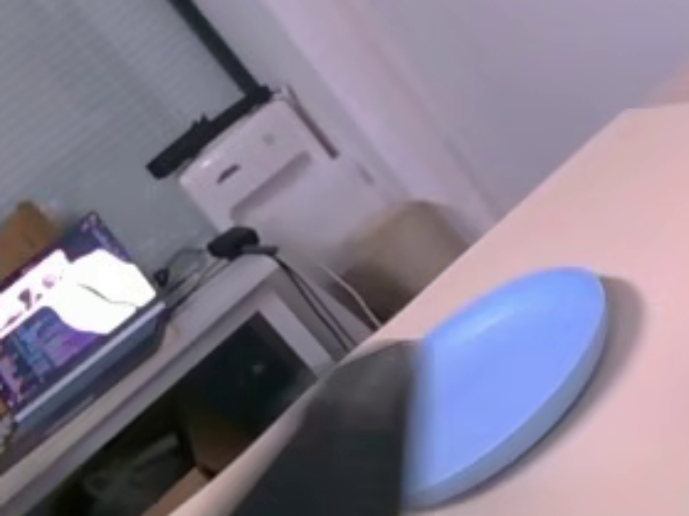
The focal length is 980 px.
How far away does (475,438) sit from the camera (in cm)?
54.2

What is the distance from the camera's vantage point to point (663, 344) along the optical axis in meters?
0.485

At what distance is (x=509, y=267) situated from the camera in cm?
72.9

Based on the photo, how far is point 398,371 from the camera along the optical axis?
0.090 metres

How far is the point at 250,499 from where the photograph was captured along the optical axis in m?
0.077

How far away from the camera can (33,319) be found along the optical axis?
1778mm

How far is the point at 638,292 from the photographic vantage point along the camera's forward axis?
1.811ft

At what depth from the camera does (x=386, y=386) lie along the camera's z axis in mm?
88

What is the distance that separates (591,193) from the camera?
73.5 cm
